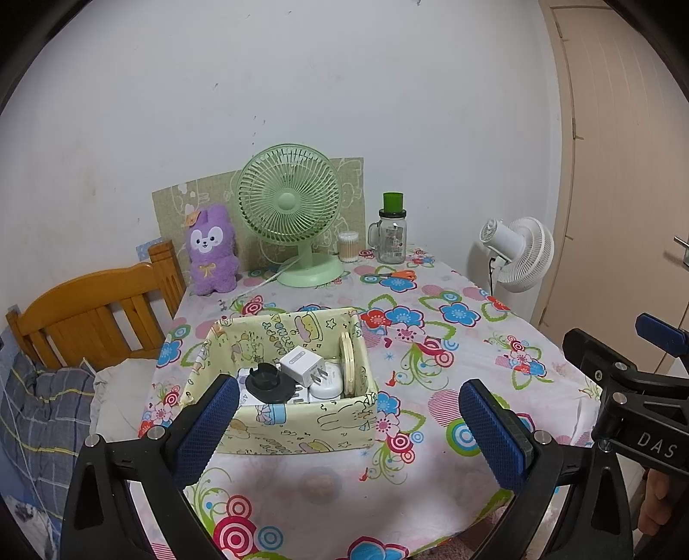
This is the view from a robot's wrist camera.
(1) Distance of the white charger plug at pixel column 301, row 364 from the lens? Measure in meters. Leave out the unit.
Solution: 0.321
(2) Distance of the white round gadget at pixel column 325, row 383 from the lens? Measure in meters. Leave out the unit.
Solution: 0.325
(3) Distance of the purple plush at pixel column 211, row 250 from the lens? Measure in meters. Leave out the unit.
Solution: 0.571
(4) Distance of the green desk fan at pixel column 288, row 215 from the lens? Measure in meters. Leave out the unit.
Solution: 0.486
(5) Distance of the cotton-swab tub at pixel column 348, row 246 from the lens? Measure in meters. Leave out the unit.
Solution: 0.713
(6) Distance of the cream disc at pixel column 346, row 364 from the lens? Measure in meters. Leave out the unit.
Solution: 0.298
